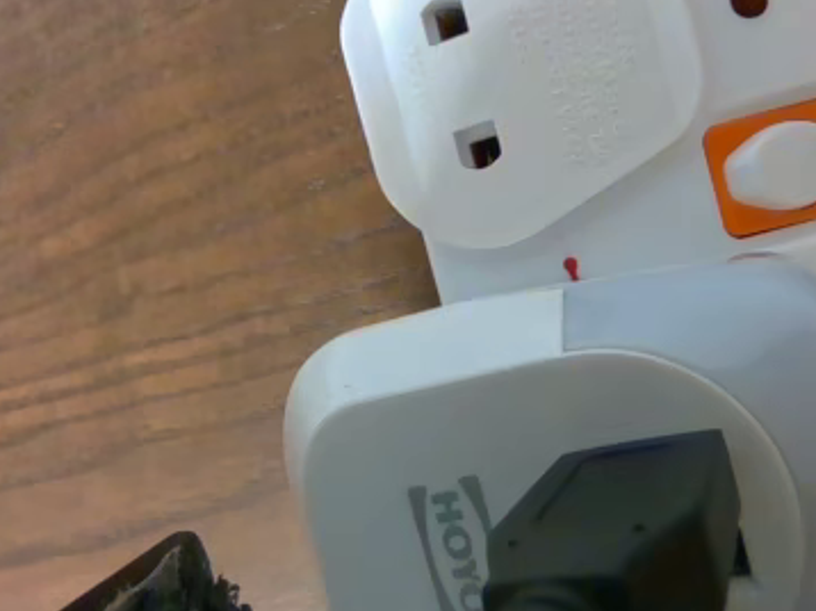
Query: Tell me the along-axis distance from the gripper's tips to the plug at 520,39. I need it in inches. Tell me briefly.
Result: The axial distance from the jaws to the plug at 520,39 is 1.3 in.
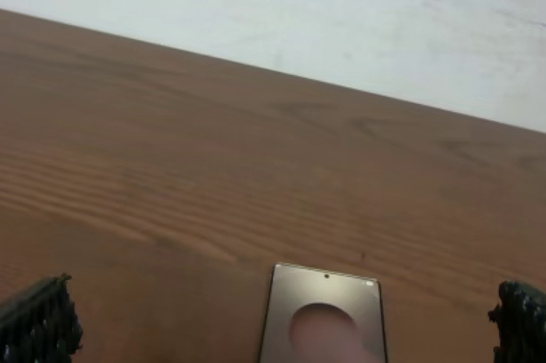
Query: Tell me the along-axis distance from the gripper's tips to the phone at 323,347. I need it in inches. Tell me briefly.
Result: The axial distance from the jaws to the phone at 323,347 is 4.7 in.
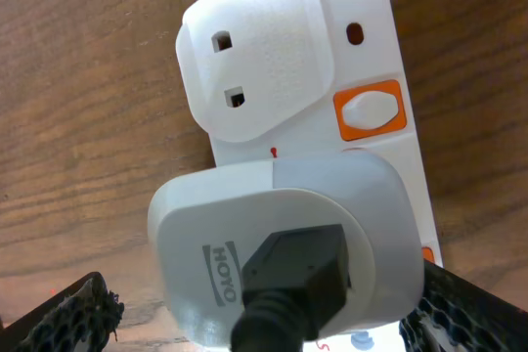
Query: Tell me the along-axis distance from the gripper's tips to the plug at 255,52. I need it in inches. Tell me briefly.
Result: The axial distance from the jaws to the plug at 255,52 is 1.3 in.
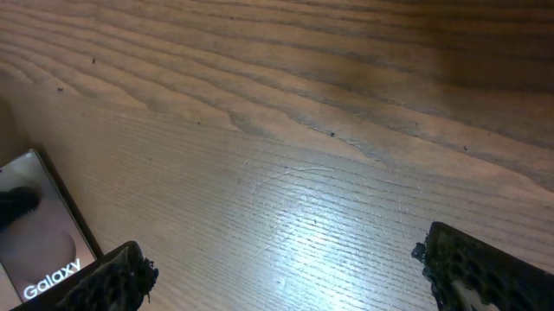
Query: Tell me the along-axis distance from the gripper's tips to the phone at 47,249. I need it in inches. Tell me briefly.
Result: The axial distance from the jaws to the phone at 47,249 is 5.8 in.
